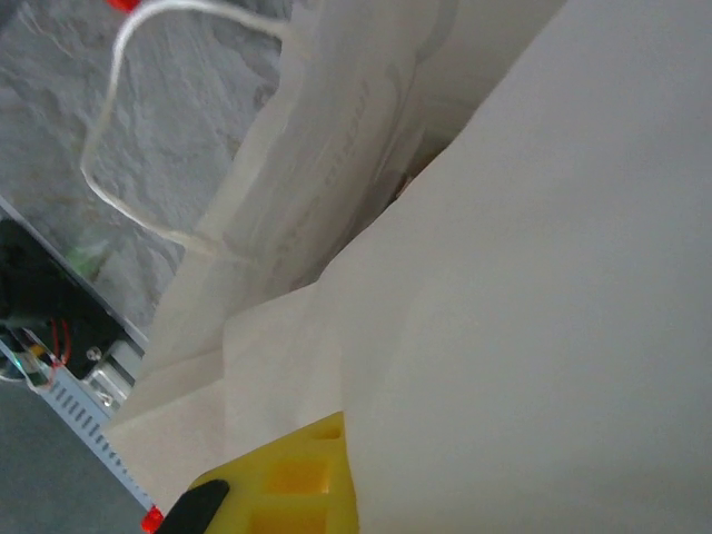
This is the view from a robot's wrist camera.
Tell which is farther away: point (296, 53) or point (308, 495). Answer: point (296, 53)
Tell me how far it is between point (199, 265) and point (264, 492). Use centimetres. No need to be exact. Number only. Answer: 9
How far is point (95, 332) from me, looking through this camera? Use centimetres. No need to be exact. Number only. Answer: 45
